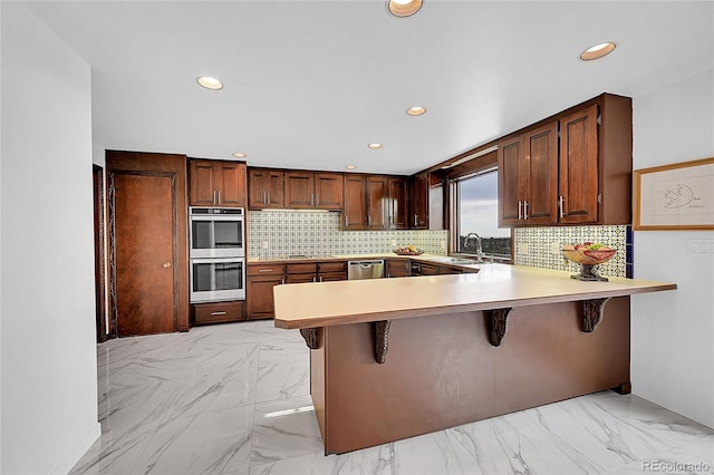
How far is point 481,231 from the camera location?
14.1 feet

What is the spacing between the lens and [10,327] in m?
1.30

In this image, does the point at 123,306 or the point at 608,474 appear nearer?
the point at 608,474

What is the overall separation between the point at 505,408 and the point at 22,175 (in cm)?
294

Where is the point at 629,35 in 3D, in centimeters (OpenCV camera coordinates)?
(133, -99, 155)

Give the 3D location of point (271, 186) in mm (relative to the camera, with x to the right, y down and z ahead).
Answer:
(-1258, -748, 4688)

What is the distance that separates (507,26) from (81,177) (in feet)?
7.74

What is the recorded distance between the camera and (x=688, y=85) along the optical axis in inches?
79.8

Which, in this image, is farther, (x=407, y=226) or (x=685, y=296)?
(x=407, y=226)

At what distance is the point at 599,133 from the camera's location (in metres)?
2.30

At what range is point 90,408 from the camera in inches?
72.8

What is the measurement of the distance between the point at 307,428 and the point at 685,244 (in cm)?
271

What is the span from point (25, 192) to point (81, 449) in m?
1.42

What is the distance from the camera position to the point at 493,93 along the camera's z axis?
86.5 inches

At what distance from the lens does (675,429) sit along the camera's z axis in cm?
194

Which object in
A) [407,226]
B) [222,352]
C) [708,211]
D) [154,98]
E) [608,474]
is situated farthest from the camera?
[407,226]

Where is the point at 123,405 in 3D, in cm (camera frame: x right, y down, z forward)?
(-168, 121, 229)

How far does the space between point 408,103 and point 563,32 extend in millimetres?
1046

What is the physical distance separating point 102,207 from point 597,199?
484 centimetres

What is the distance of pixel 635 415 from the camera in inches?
83.0

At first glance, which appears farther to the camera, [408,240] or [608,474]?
[408,240]

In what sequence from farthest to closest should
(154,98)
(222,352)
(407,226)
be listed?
(407,226) > (222,352) > (154,98)

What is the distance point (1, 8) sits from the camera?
1.28m
